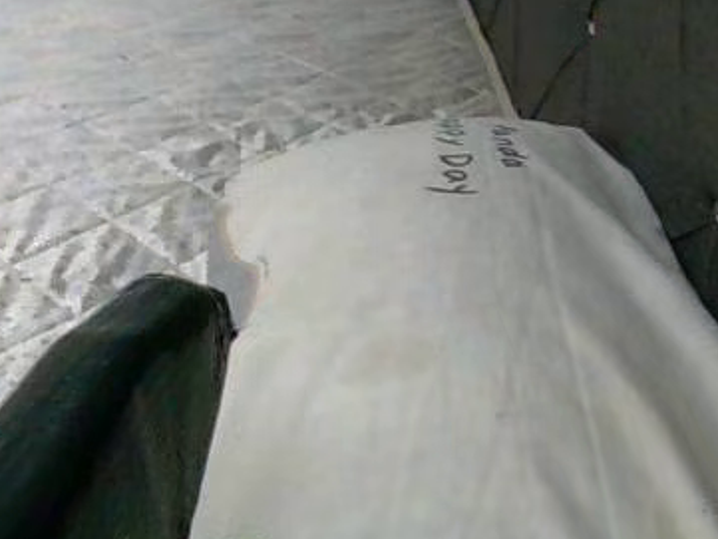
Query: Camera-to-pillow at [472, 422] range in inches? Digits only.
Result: 14.6
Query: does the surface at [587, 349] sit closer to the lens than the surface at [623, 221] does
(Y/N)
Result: Y
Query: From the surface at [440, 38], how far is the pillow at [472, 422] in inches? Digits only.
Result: 32.4
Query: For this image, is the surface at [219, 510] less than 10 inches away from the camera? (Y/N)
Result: N
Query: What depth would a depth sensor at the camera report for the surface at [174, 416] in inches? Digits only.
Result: 3.3
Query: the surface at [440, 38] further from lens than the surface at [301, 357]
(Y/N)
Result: Y
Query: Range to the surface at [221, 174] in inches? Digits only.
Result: 32.9
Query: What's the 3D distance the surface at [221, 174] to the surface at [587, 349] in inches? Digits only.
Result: 20.6
